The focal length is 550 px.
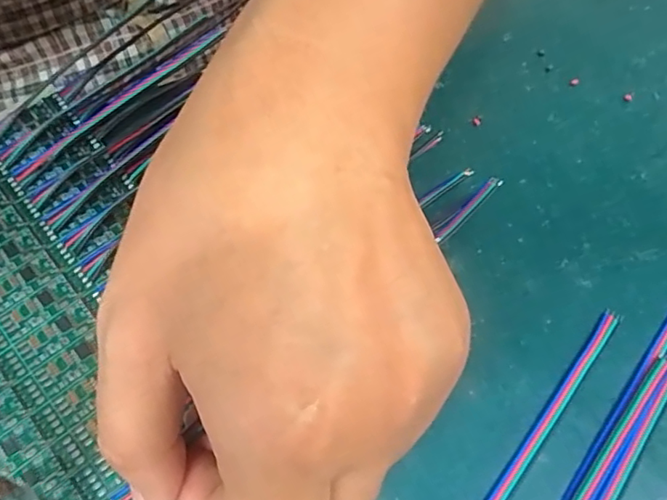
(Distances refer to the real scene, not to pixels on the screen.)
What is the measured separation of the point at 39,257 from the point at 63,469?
7.4 centimetres

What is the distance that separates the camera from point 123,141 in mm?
215

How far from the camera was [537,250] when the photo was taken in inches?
7.91

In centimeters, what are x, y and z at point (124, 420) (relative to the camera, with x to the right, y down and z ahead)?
(-5.0, 4.1, 12.9)

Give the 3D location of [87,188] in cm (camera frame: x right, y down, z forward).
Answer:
(-9.1, -2.2, 20.7)

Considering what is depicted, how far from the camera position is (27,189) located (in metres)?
0.21

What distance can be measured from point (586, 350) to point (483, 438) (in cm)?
4.7

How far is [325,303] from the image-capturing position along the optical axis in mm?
112

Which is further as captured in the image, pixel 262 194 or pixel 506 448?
pixel 506 448

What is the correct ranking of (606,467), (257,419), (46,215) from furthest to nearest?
(46,215), (606,467), (257,419)

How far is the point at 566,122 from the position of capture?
22.6 centimetres

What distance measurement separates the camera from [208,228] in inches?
4.47

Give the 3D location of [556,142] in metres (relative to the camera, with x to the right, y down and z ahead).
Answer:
(0.088, -0.042, 0.222)

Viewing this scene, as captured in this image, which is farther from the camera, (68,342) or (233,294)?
(68,342)

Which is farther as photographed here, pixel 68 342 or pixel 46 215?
pixel 46 215

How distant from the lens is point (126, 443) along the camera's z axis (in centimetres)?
13.0

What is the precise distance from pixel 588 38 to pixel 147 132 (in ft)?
0.62

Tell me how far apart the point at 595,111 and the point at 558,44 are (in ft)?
0.12

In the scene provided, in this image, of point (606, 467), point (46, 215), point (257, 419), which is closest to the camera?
point (257, 419)

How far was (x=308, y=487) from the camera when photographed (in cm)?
10.8

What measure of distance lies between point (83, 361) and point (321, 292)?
4.19 inches

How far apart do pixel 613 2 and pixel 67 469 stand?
0.949ft

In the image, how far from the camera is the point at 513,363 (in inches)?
7.12
